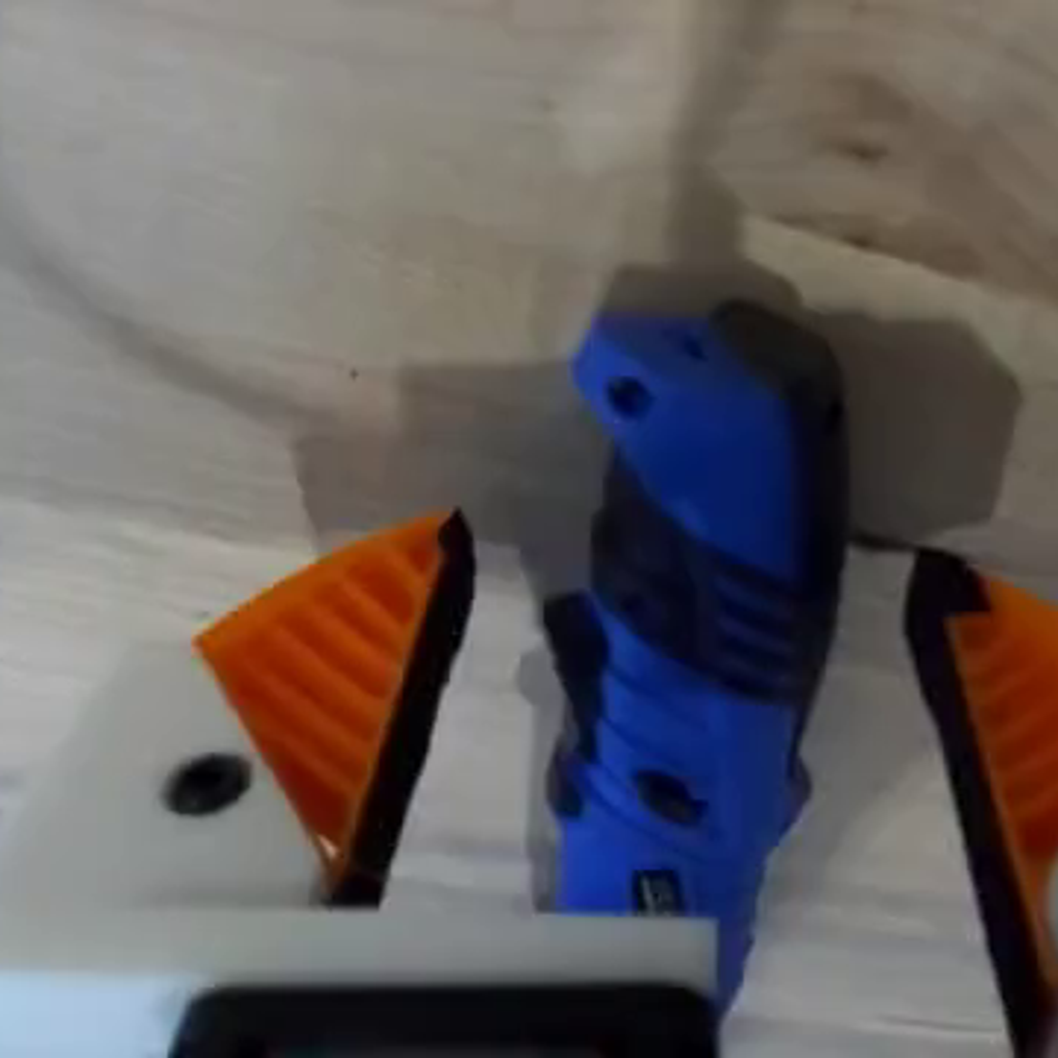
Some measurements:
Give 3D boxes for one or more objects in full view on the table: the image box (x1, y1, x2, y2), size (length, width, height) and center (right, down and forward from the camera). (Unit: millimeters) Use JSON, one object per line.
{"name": "blue utility knife", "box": [544, 303, 849, 1005], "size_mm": [123, 44, 53], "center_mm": [27, 16, 194]}

